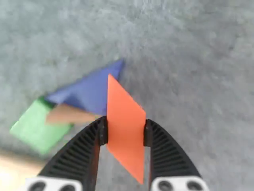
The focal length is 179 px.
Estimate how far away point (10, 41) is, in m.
0.14
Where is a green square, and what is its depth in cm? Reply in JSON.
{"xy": [37, 125], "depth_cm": 14.9}
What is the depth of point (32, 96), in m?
0.15
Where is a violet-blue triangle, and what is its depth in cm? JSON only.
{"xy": [89, 93], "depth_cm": 15.0}
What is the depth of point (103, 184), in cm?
17.7
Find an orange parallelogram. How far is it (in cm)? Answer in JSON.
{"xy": [125, 131], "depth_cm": 12.2}
